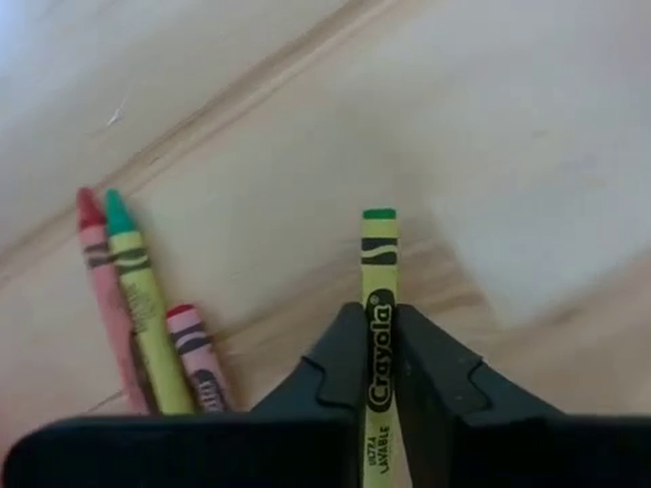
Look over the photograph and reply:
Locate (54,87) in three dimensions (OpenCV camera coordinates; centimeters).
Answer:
(-8.2, -4.7, 13.5)

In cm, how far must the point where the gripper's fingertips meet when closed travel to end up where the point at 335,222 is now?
3.2

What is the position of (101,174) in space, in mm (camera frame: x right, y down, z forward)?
(-67, -21, 134)

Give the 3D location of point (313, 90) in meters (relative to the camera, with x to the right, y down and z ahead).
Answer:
(-0.003, -0.044, 0.125)

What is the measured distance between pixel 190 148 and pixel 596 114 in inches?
4.48

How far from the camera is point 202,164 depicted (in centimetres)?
13.0

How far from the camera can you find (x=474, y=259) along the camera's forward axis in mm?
120

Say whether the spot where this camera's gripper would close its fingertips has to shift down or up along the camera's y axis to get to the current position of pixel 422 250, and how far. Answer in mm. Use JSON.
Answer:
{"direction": "up", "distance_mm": 18}

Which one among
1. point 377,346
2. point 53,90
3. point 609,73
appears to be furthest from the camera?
point 53,90

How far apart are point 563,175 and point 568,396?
0.06 m

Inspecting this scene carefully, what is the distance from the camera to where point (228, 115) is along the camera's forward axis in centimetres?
12.8

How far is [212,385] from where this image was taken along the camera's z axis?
0.413 ft

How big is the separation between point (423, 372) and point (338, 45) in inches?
3.72

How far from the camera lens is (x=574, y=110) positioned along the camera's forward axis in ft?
0.38

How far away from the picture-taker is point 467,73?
0.12 metres

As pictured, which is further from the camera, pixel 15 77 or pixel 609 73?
pixel 15 77

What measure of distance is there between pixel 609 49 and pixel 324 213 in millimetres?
89

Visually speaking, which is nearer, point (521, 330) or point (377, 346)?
point (377, 346)

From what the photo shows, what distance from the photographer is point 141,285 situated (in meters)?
0.13

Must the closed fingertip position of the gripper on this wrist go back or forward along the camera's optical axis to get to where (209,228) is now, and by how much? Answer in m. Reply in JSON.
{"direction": "forward", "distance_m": 0.021}

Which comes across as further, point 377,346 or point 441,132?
point 441,132

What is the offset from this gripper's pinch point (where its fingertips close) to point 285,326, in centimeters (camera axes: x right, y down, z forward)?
(-2.5, 0.4, 1.8)

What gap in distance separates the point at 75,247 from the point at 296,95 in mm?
81

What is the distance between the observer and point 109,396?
134mm

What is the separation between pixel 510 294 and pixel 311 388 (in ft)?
0.25

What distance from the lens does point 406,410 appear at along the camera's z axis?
0.08 m

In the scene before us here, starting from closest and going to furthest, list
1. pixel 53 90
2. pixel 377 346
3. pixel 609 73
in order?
pixel 377 346 < pixel 609 73 < pixel 53 90
